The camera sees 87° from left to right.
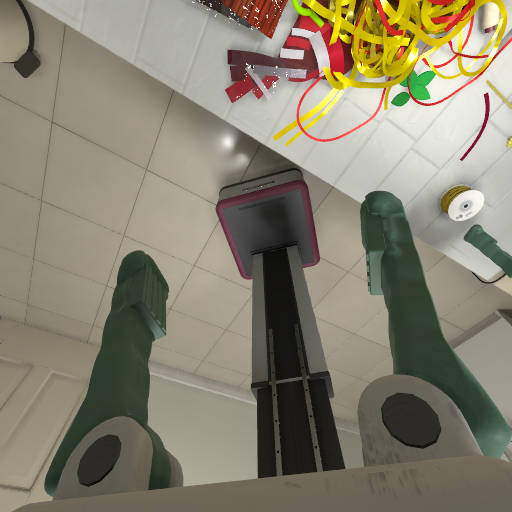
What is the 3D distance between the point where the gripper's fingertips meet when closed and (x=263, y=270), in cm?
95.9

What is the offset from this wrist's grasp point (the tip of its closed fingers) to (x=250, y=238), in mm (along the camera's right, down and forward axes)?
(-24, -72, 1044)

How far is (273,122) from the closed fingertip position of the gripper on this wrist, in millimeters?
397

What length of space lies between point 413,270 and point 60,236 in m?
1.751

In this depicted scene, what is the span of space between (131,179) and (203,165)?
1.155 ft

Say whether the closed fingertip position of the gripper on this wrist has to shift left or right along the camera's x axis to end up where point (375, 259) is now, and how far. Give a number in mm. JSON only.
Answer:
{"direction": "right", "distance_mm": 42}

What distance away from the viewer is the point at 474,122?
465 mm

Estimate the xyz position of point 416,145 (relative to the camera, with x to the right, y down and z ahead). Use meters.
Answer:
(0.288, -0.198, 0.485)

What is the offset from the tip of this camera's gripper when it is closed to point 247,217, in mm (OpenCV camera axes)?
(-35, -155, 987)

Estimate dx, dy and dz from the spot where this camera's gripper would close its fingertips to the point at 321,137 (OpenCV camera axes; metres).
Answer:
(0.116, -0.204, 0.341)

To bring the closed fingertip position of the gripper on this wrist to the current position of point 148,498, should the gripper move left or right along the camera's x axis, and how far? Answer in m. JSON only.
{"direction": "left", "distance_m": 0.016}

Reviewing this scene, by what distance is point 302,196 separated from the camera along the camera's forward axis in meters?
1.073

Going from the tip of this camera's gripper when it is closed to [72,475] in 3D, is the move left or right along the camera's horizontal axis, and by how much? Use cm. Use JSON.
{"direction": "left", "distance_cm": 3.8}

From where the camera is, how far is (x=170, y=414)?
1.861m

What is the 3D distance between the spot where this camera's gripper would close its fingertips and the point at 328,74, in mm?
406

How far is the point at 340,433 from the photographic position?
2.466 meters

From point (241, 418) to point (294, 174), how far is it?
189.2 cm

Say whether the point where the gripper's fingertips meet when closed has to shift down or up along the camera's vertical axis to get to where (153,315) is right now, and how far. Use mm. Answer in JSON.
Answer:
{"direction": "down", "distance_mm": 29}

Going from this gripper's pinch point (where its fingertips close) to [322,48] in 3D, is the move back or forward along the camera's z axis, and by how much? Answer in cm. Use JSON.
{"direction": "forward", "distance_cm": 25.8}

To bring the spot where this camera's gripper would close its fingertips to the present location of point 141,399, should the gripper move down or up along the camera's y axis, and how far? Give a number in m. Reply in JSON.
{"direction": "down", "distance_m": 0.050}
